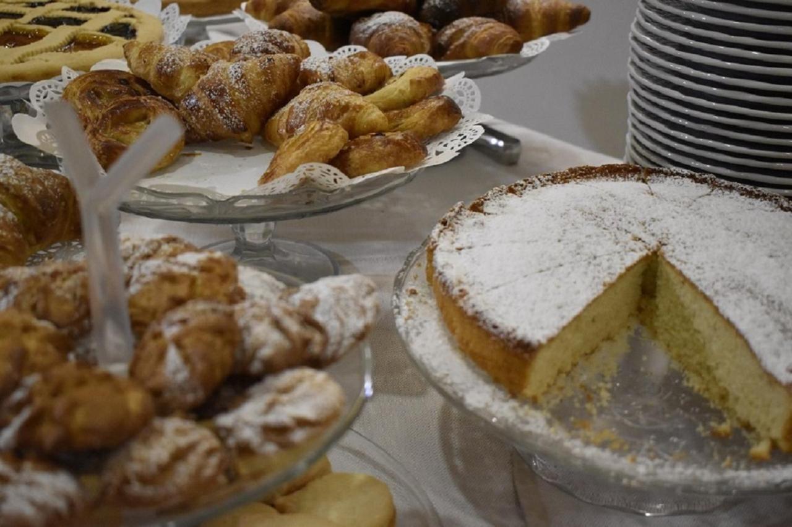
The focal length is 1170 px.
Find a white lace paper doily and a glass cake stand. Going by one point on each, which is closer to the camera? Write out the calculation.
White lace paper doily: pixel (253, 161), depth ≈ 85.7 cm
Glass cake stand: pixel (263, 221), depth ≈ 75.7 cm
Compare the depths: 75.7 < 85.7
Closer to the camera: glass cake stand
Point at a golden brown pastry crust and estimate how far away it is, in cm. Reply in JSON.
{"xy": [81, 410], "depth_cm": 48.2}
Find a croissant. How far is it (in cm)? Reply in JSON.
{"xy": [327, 109], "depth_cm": 83.2}
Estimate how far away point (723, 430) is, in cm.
65.3
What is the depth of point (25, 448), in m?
0.49
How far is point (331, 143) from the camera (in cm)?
78.9
